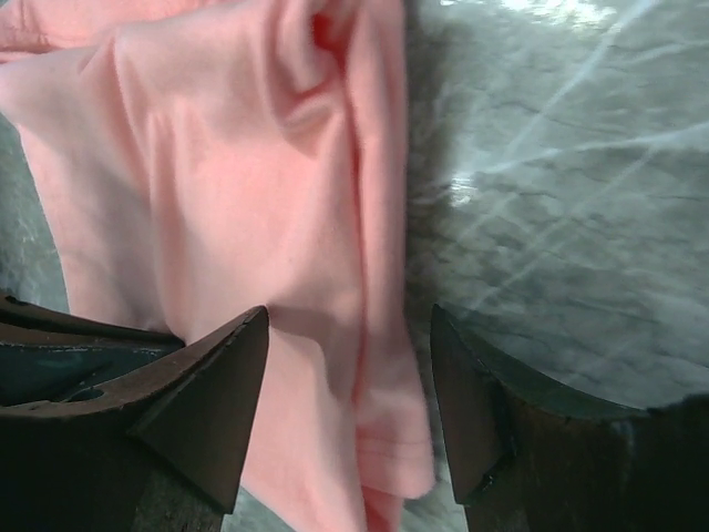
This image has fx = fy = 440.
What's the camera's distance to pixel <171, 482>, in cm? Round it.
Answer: 8 cm.
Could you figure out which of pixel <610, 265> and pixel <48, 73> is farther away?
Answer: Pixel <48, 73>.
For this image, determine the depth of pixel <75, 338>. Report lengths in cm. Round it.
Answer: 20 cm.
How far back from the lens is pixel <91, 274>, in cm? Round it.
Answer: 25 cm.
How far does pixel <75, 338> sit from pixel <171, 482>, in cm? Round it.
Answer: 16 cm.
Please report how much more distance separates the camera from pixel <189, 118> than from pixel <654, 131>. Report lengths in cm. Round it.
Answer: 5 cm.
